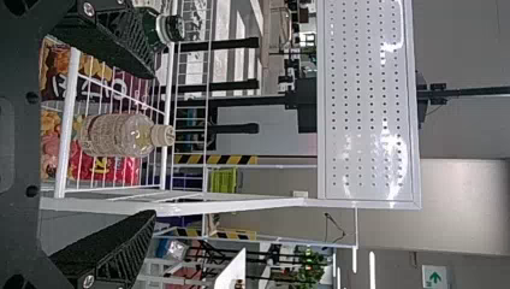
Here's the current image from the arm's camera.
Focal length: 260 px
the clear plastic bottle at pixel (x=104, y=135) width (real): 6 cm.
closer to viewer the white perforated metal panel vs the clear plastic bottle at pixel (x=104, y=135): The clear plastic bottle.
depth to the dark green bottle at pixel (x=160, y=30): 38 cm.
